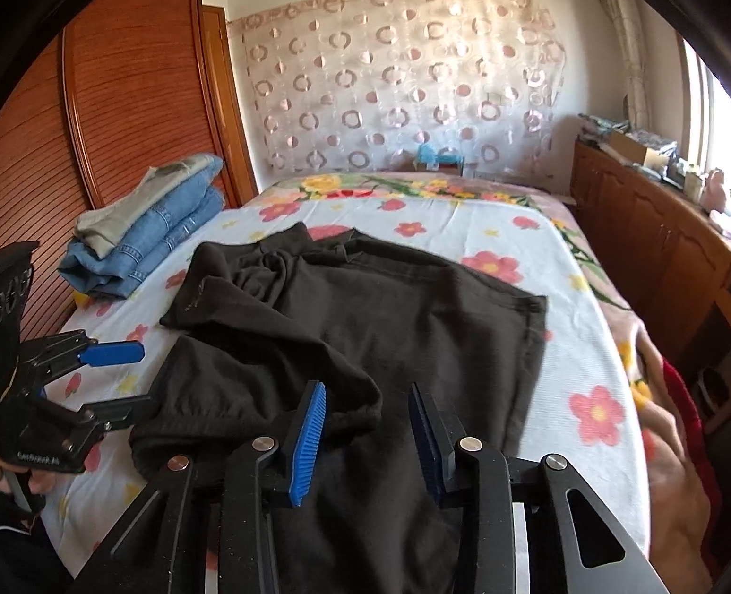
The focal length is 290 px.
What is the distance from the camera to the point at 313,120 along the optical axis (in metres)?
1.808

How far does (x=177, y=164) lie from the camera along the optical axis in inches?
14.34

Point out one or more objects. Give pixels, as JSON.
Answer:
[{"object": "wooden doors", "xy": [85, 135]}]

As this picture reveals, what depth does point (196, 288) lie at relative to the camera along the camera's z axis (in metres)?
0.233

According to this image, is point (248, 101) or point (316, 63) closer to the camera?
point (316, 63)

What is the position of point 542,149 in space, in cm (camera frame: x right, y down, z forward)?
(114.1, -98.9, 152.3)

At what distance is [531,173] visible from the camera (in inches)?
64.71

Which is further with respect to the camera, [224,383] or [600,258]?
[600,258]

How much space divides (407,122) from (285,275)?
1881 mm

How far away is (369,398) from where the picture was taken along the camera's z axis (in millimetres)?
155

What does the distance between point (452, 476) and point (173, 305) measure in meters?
0.265

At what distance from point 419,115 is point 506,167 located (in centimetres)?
65.7

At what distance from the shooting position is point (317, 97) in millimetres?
1695

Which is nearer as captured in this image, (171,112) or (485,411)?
(485,411)

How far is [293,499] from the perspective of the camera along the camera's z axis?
0.061 m

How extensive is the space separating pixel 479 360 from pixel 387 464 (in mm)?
84

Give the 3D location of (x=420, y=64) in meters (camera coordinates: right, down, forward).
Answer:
(0.336, -1.475, 1.432)

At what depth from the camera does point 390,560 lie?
0.087 m
